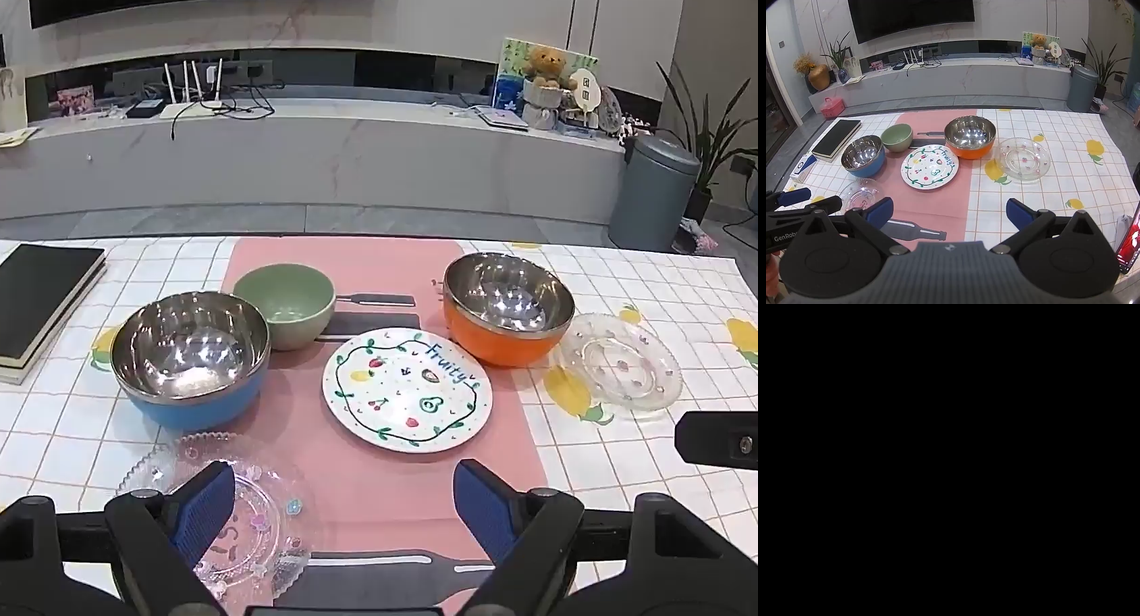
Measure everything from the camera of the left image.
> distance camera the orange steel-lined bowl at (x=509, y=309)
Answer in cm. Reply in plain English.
From the viewpoint of this photo, the orange steel-lined bowl at (x=509, y=309) is 50.2 cm away.
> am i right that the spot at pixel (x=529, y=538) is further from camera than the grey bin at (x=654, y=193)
no
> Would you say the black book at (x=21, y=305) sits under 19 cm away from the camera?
no
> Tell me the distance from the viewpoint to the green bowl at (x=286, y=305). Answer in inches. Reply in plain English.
The distance from the camera to the green bowl at (x=286, y=305) is 19.9 in.
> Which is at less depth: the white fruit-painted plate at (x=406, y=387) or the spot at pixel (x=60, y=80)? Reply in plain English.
Of the two, the white fruit-painted plate at (x=406, y=387) and the spot at pixel (x=60, y=80), the one nearest the camera is the white fruit-painted plate at (x=406, y=387).
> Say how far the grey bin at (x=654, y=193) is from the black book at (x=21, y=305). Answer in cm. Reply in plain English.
The distance of the grey bin at (x=654, y=193) from the black book at (x=21, y=305) is about 173.3 cm.
